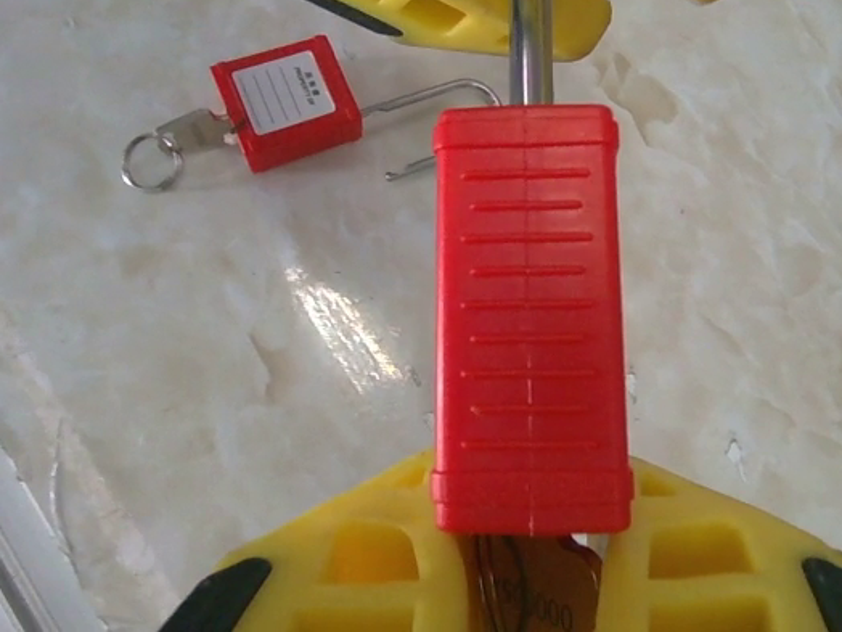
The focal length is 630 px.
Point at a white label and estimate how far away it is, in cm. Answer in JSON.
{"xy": [283, 92], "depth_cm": 23.3}
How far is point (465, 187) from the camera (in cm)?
6.9
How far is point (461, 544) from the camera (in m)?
0.069
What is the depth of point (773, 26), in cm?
31.1
